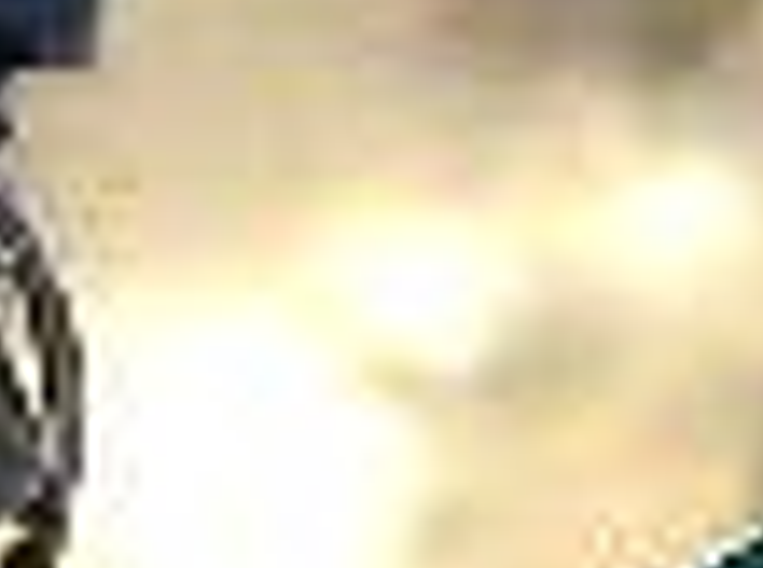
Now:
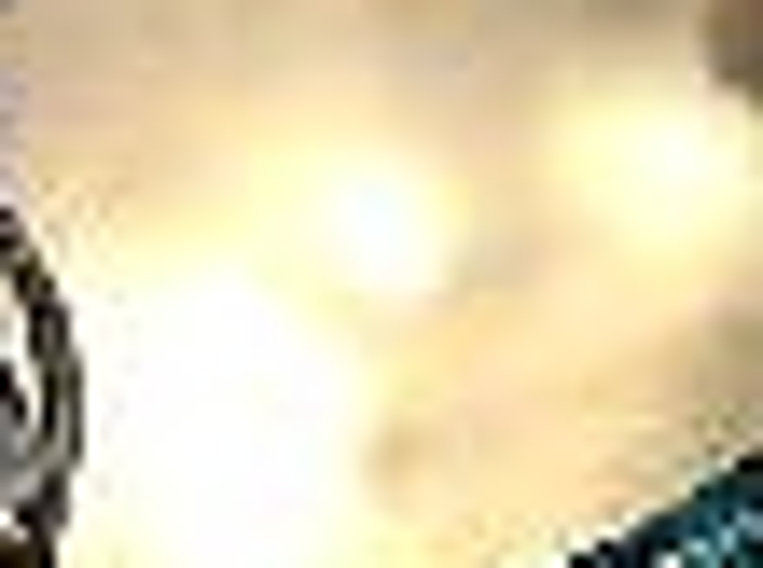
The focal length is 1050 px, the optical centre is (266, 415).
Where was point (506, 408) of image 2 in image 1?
[549, 490]
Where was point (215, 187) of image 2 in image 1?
[257, 263]
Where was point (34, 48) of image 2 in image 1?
[82, 117]
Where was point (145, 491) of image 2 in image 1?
[161, 567]
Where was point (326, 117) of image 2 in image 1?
[373, 197]
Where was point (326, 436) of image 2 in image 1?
[368, 521]
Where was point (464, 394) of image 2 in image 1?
[508, 477]
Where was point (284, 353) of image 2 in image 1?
[327, 437]
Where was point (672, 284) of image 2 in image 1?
[717, 361]
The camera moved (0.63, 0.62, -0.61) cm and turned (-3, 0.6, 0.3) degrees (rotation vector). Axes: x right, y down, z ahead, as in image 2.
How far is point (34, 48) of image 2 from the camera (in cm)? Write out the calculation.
Same point in image 1: (82, 117)
Lens distortion: too large to triangulate
Depth ≈ 16.9 cm
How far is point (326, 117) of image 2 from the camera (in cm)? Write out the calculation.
Same point in image 1: (373, 197)
Lens distortion: small
With the camera's turn undone = (373, 197) rotated by (3, -0.6, -0.3) degrees = (362, 139)
Disparity in x = 362 − 326 = 36 px
Pixels from centre = 362 − 266 = 96 px
Depth = (focal length × move right − pixels from centre × move ahead) / disparity = (1050 × 0.63 − 96 × (-0.61)) / 36 = (661.5 − (-58.56)) / 36 = 720.06 / 36 = 20.0 cm
